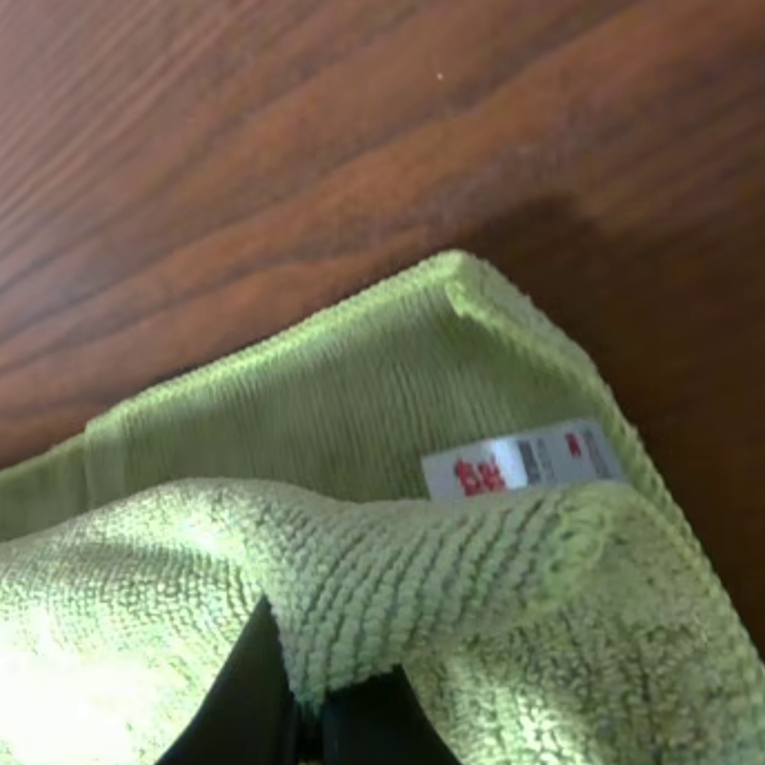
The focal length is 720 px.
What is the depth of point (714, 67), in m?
0.118
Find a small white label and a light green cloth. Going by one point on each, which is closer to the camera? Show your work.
Small white label: pixel (561, 454), depth ~ 12.1 cm
Light green cloth: pixel (16, 657), depth ~ 17.1 cm
Compare the depths: 12.1 < 17.1
Answer: small white label
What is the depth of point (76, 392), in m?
0.221
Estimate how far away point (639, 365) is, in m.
0.123
